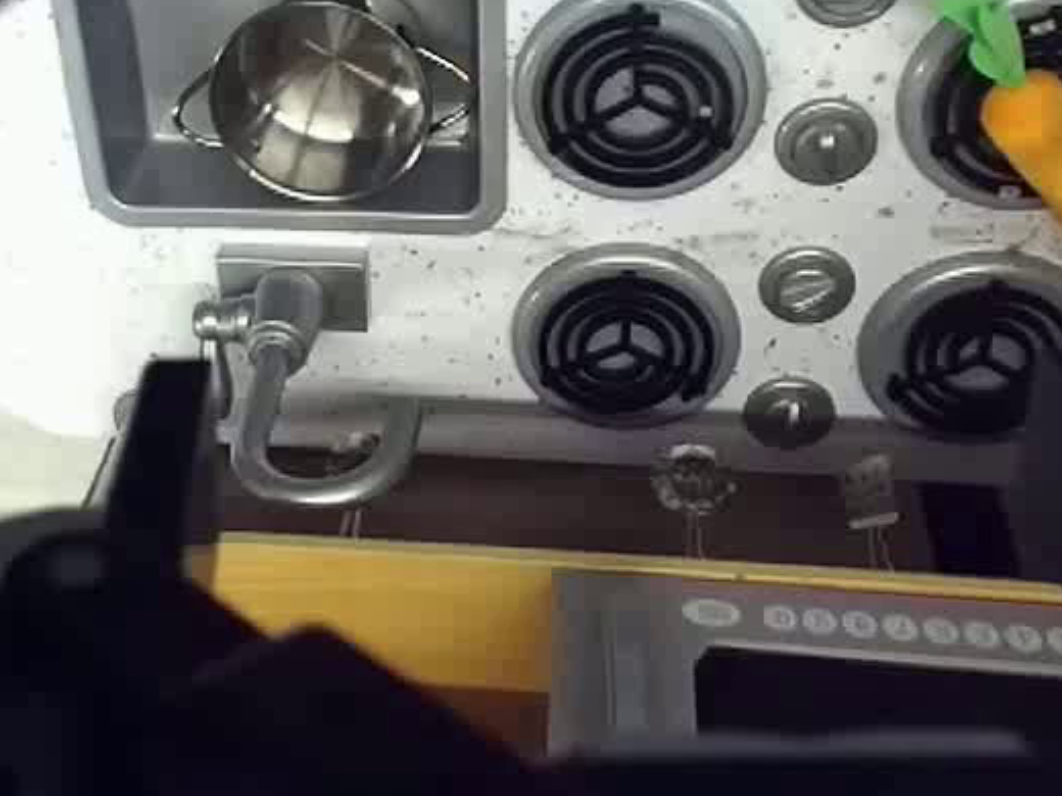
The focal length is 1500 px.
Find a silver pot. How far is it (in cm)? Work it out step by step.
Pixel: (319, 105)
Edges: (246, 22), (397, 177)
Span in pixels = √((397 - 246)² + (177 - 22)²) = 216 px
Physical span ≈ 12.0 cm
Distance from the camera = focal length · physical span / span in pixels = 1500 · 12.0 / 216 = 83.3 cm
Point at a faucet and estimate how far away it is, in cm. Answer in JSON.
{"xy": [229, 313], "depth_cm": 93.3}
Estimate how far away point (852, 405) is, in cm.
89.4
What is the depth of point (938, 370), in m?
0.868
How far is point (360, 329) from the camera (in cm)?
92.4
